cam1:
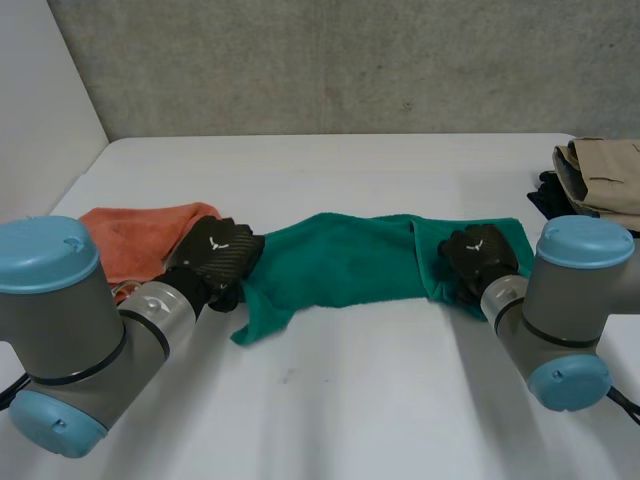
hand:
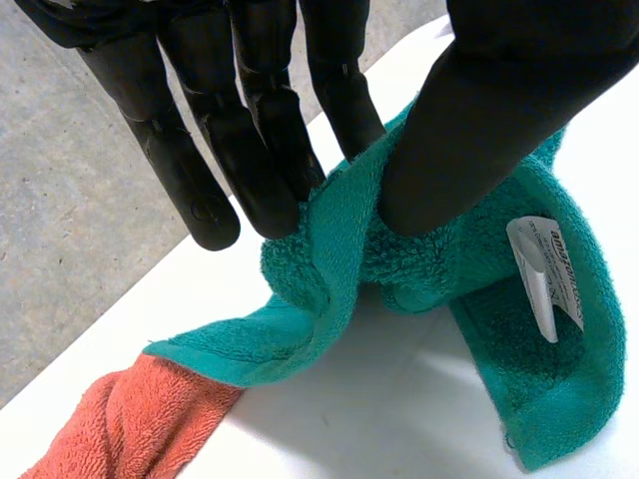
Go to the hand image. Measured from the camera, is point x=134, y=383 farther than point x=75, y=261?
Nope
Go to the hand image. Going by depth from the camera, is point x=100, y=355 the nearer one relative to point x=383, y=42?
Yep
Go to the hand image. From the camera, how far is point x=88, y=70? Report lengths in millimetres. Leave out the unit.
569
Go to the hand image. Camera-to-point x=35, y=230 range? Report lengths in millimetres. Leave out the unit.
551
